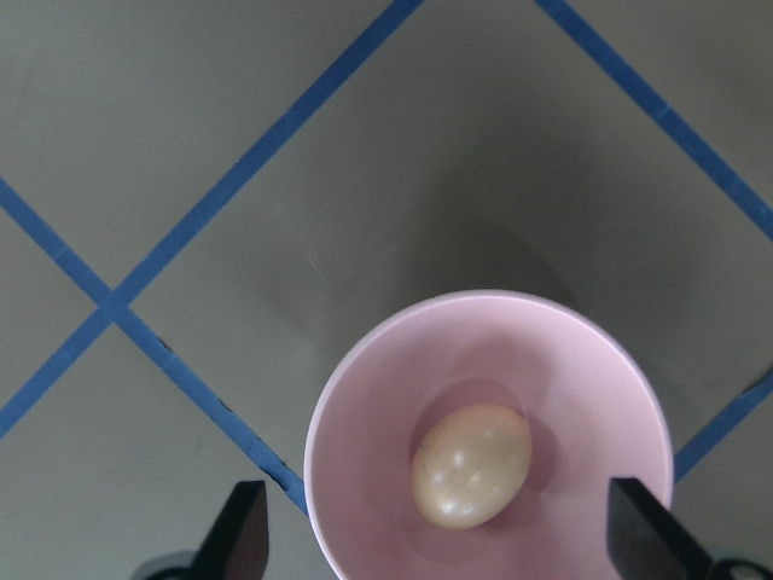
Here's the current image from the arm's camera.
Operator: Does a leftward nudge carry the pink bowl at pixel <519, 351> away from the centre or toward the centre of the image?
A. toward the centre
B. away from the centre
Robot: A
Operator: When the pink bowl at pixel <519, 351> is dragged toward the photo's centre, which side of it trails, left or right?
A. left
B. right
Robot: B
